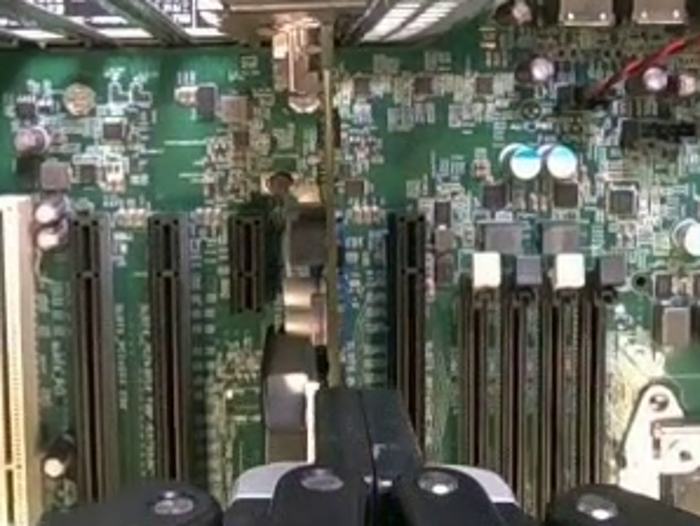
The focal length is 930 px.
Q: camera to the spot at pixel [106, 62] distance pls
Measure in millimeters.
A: 234 mm
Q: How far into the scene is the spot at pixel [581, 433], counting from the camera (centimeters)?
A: 25.4 cm
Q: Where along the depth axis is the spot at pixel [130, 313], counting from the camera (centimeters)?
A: 24.4 cm
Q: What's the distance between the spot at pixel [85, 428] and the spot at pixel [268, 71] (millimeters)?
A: 105 mm
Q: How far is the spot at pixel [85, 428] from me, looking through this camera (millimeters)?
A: 243 mm
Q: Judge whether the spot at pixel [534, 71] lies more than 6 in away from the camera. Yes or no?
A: yes
